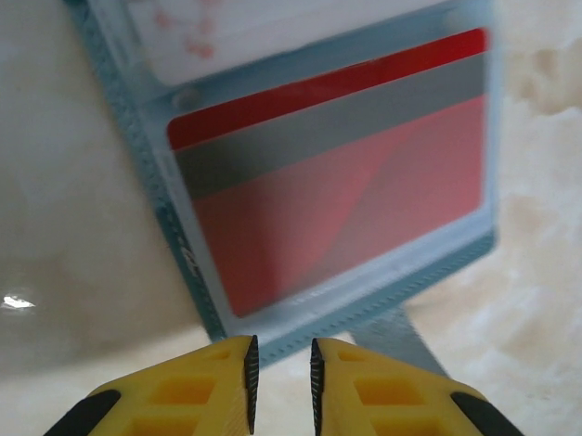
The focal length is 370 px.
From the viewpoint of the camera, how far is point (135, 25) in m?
0.072

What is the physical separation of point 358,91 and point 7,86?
7.4cm

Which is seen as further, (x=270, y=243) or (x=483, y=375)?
(x=483, y=375)

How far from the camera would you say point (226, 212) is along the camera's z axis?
0.087 meters

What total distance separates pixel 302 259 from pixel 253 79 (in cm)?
4.8

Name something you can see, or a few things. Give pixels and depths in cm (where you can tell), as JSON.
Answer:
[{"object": "red card", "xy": [343, 199], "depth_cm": 9.8}, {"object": "whitish card", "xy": [270, 23]}, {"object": "blue card holder", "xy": [177, 231], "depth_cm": 8.8}]

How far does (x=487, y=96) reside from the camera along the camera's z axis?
0.111 metres

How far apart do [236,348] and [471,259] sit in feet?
0.299

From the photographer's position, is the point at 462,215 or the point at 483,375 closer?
the point at 462,215

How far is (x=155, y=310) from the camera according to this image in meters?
0.095

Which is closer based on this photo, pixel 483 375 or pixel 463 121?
pixel 463 121

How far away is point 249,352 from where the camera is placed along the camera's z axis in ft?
0.267

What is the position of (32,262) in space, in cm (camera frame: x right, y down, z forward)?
(-5.8, 1.0, 8.0)

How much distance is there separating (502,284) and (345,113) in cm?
11.1

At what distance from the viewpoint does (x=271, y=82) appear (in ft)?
0.263

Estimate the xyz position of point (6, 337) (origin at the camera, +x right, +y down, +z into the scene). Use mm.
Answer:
(-67, 28, 83)

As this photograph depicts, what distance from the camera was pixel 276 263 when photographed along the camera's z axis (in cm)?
9.8

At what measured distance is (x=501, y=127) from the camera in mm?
123
